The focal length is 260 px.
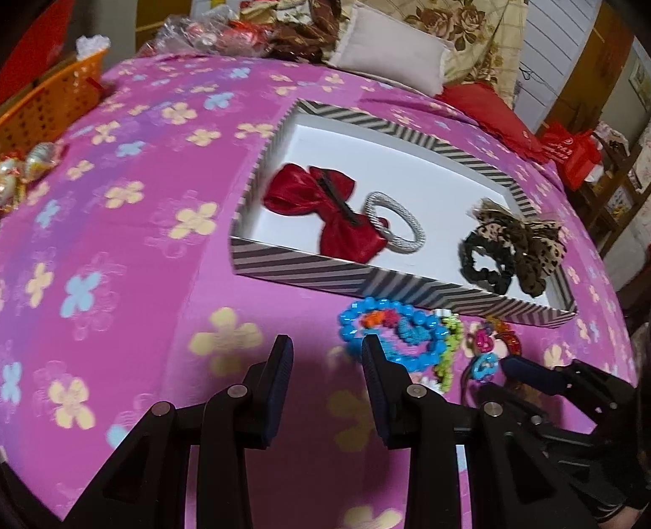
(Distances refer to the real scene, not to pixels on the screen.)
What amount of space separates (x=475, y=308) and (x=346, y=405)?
115 millimetres

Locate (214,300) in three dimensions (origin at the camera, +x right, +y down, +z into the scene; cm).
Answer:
(-6.7, 2.1, 14.6)

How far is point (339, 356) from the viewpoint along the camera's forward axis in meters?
0.14

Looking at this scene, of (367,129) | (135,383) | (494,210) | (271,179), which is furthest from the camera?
(367,129)

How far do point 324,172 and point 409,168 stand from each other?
5.36 inches

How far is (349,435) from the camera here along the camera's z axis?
0.12m

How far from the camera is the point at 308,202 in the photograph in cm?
19.1

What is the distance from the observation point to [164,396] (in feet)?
0.35

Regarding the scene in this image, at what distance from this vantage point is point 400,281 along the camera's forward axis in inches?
5.63

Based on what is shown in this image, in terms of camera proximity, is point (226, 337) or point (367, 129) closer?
point (226, 337)

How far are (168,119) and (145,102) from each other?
0.13 meters

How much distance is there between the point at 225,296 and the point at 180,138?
211 millimetres

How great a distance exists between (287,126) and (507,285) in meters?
0.27

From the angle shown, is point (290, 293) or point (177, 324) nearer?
point (177, 324)

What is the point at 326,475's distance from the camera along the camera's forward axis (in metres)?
0.10

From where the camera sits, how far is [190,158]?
0.22m

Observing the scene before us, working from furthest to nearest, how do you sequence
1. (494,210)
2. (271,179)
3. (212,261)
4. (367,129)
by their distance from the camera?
(367,129) → (494,210) → (271,179) → (212,261)

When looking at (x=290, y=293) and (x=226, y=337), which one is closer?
(x=226, y=337)

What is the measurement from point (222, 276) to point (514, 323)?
0.24m

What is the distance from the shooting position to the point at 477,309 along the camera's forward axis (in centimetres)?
16.6

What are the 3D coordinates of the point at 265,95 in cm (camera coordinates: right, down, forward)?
(-8.7, -24.5, 31.1)

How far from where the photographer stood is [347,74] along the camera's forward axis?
492 mm

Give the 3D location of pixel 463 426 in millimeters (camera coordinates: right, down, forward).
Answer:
(42, 48, 59)
